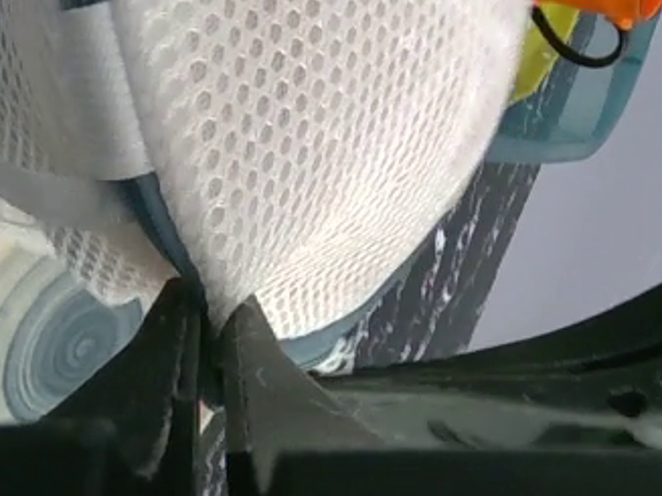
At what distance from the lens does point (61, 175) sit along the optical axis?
14.2 centimetres

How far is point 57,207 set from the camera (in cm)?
14.6

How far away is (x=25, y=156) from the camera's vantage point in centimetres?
14.8

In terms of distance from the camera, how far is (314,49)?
0.139 m

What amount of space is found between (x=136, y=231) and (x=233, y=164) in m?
0.024

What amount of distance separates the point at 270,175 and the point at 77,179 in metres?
0.035

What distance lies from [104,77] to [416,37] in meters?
0.067

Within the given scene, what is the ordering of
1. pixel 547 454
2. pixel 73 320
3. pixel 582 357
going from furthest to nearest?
pixel 73 320 → pixel 582 357 → pixel 547 454

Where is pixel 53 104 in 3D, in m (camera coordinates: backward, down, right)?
(-0.132, -0.025, -0.048)

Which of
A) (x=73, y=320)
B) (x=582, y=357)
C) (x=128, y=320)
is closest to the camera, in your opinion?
(x=582, y=357)

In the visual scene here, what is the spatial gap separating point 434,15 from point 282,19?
0.139ft

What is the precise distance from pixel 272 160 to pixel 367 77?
0.027 m

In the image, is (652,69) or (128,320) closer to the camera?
(128,320)

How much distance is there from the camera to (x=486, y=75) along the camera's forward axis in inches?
7.35

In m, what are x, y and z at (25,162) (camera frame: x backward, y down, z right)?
(-0.149, -0.017, -0.060)

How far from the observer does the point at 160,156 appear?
0.123 metres

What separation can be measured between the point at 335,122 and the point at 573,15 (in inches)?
19.16

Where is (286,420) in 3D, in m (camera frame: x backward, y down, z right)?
(-0.083, 0.018, -0.005)

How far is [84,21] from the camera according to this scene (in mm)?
117

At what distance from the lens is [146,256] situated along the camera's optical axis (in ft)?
0.477

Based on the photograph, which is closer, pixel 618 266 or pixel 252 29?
pixel 252 29

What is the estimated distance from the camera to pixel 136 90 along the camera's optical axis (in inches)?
4.70

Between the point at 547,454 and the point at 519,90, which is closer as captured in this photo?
the point at 547,454
